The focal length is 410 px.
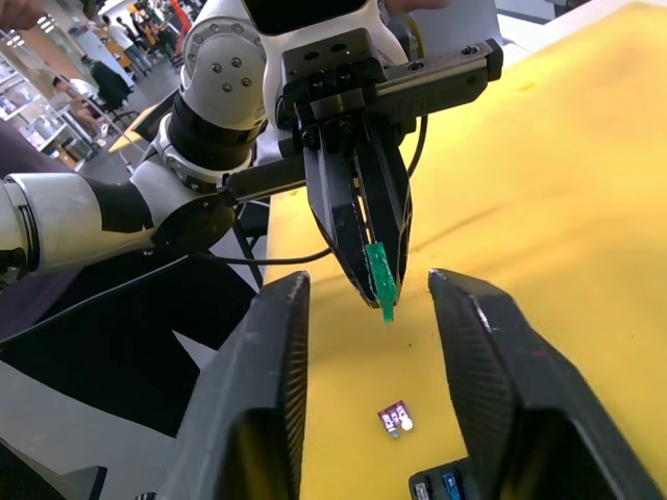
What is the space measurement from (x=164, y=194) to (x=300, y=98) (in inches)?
7.76

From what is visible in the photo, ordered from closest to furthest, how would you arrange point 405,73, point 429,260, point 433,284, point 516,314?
point 516,314 < point 433,284 < point 405,73 < point 429,260

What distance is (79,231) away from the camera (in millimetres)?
270

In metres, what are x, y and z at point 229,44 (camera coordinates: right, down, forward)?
(-0.052, -0.103, 0.209)

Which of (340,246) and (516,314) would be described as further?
(340,246)

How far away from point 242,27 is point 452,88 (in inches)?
4.75

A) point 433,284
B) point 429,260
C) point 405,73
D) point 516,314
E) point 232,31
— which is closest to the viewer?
point 516,314

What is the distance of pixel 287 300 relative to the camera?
77mm

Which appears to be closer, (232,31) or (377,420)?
(232,31)

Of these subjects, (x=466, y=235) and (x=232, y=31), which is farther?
(x=466, y=235)

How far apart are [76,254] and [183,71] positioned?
5.70 inches

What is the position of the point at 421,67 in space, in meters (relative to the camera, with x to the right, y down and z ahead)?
(0.032, -0.063, 0.143)

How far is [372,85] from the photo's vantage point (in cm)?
13.9

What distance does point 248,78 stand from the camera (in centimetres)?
22.4

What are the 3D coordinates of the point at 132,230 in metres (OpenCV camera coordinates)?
(-0.145, -0.010, 0.298)

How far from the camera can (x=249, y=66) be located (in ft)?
0.712

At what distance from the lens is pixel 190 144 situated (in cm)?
27.3

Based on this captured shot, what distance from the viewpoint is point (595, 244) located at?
284mm

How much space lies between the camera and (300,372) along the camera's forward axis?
0.243 feet

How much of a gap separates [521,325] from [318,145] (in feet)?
0.318

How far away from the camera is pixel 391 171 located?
0.430 feet

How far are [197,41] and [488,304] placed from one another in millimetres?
209

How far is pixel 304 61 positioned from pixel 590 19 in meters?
0.612
